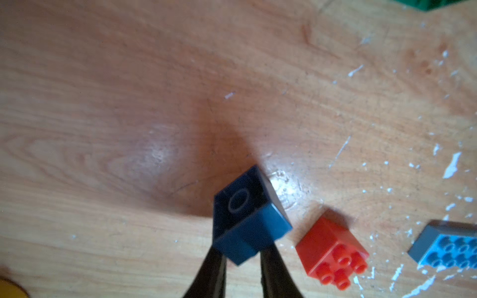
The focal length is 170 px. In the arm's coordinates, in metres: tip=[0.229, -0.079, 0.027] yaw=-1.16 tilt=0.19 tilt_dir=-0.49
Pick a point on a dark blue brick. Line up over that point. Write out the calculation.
Dark blue brick: at (250, 220)
Spot straight below the gripper: (241, 238)
Error right in the picture ≈ 0.001 m
Error up in the picture ≈ 0.028 m
Picture right, in the arm's axes = (cos(yaw), sin(yaw)) = (cos(-1.16), sin(-1.16)) = (0.399, -0.917)
Picture up, in the arm's axes = (-sin(yaw), cos(yaw)) = (0.917, 0.399)
Move = error right × picture right + error up × picture up = 0.001 × (0.399, -0.917) + 0.028 × (0.917, 0.399) = (0.026, 0.010) m
Target = tip + move = (0.229, -0.079) + (0.026, 0.010) = (0.255, -0.069) m
Distance to move = √(0.026² + 0.010²) = 0.028 m
Already lined up (within 0.02 m)? 0.028 ≥ 0.02, so no
